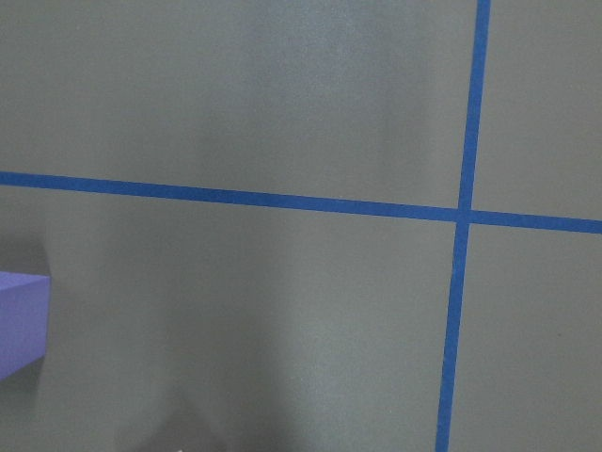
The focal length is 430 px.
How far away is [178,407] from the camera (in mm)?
332

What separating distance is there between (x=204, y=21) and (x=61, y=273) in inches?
8.64

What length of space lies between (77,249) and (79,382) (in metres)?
0.10

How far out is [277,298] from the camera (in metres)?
0.33

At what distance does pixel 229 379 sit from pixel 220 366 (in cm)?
1.2

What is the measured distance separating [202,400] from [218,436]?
0.03m

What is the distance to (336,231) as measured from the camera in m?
0.33

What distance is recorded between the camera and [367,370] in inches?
13.06

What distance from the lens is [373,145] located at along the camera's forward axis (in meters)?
0.33

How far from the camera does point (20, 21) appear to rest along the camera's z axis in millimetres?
325

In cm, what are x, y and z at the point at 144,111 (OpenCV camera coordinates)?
(-11.8, -8.5, 32.7)

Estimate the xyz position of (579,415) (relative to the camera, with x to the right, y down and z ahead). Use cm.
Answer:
(21.5, 14.7, 33.2)

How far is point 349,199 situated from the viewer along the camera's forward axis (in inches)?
12.93

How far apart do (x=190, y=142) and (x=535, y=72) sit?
0.27 metres

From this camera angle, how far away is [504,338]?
331 mm

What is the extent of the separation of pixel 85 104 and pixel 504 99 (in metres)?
0.32

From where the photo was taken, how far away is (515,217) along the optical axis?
32.8cm

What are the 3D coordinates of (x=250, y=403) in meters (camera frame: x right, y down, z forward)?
(-0.039, 0.137, 0.332)
